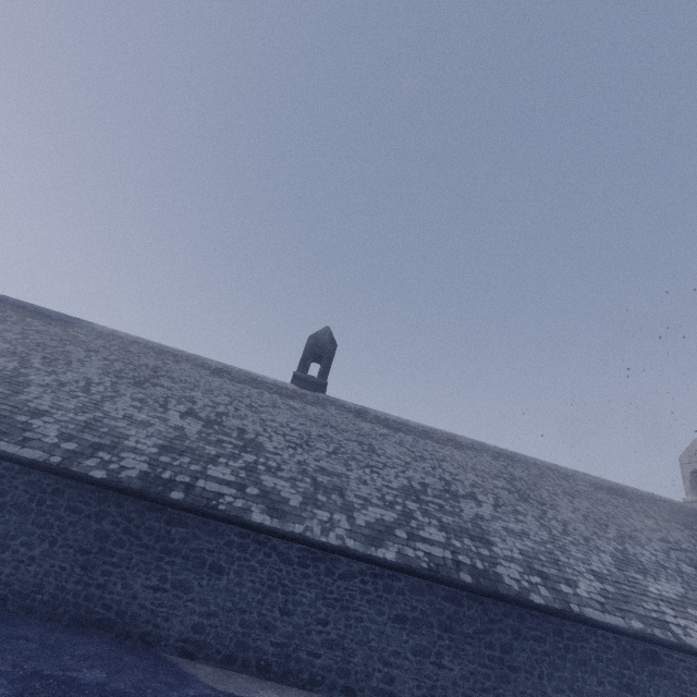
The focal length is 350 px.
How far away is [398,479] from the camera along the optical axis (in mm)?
12805

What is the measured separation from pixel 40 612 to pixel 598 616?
13.7 meters

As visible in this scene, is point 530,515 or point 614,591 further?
point 530,515

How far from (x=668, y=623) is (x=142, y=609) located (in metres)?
14.2

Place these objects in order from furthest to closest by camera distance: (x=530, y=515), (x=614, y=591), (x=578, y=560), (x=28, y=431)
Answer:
1. (x=530, y=515)
2. (x=578, y=560)
3. (x=614, y=591)
4. (x=28, y=431)

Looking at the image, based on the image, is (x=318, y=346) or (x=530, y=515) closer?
(x=530, y=515)

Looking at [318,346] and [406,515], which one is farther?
[318,346]

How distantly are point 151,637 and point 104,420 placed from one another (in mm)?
6057

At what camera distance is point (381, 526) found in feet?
33.4

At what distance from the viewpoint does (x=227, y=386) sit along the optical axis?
1572 cm

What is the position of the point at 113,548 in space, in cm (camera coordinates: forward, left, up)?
(830, 559, -476)

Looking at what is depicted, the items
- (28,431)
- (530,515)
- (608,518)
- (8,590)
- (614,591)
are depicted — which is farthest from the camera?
(608,518)

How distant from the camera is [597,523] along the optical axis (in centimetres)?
1400

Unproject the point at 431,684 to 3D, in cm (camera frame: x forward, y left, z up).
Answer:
(827, -198, -797)

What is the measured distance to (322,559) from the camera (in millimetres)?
8977

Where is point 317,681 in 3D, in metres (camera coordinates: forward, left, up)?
(7.92, 0.71, -7.56)

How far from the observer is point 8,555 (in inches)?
311

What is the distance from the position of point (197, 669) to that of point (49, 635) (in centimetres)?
303

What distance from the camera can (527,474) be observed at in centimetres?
1652

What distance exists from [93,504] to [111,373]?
6.38 m

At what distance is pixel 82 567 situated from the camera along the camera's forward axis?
8039 mm

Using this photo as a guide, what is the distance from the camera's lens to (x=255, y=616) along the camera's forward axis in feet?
27.0

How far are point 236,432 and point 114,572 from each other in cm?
505
